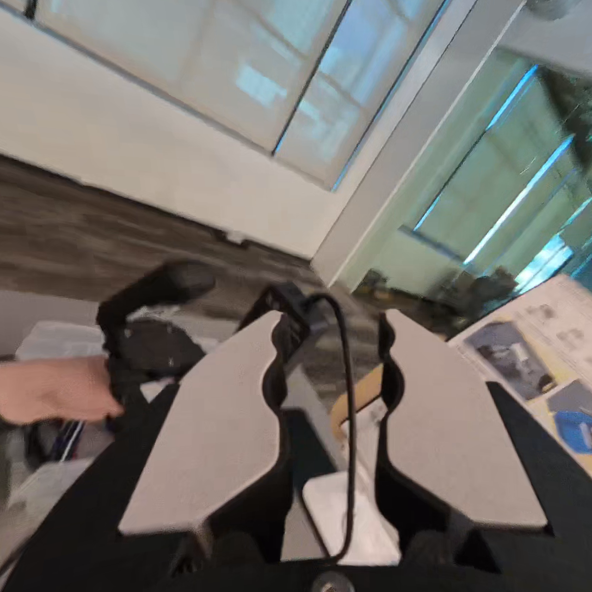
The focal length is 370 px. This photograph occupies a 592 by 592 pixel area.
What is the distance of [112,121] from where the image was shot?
8.575 feet

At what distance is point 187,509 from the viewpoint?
64 mm

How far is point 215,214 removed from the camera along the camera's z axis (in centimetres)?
326.7

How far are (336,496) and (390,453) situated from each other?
646 millimetres

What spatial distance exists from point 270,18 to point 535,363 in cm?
295.5

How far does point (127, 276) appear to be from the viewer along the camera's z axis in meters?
2.180

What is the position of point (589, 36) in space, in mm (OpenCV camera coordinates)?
(1997, -1710, 2497)

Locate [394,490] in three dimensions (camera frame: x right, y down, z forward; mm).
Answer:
(19, 38, 66)

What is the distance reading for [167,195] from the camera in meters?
3.020

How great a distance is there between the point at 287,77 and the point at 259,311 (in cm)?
312.7

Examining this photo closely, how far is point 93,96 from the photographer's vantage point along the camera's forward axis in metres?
2.508

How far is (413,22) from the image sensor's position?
3.094 metres

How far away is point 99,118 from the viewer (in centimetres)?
257.8

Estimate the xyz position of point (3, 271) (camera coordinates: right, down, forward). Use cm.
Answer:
(-120.9, -7.4, 175.4)

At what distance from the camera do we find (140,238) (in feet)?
8.542
